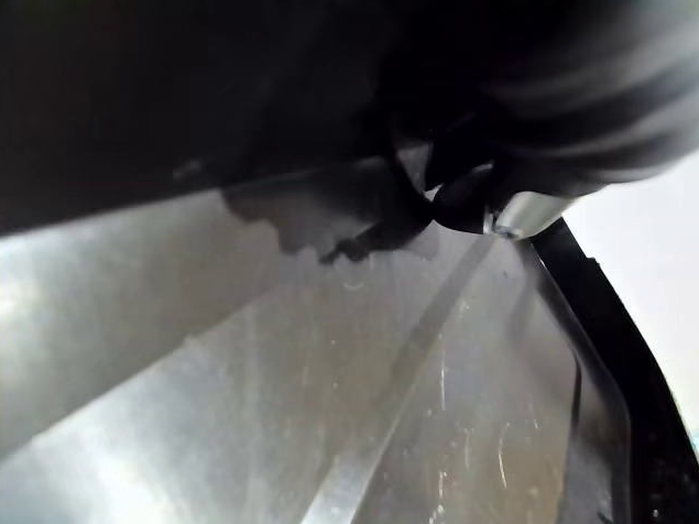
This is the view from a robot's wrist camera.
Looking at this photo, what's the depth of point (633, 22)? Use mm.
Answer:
Approx. 53 mm.
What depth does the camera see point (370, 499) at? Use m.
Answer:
Approx. 0.069 m.
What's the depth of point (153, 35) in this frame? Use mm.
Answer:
Approx. 62 mm.
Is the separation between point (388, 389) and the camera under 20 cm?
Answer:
Yes.
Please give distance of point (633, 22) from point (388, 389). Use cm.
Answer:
Approx. 8.7 cm.
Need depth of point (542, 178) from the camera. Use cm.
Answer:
Approx. 8.0 cm.
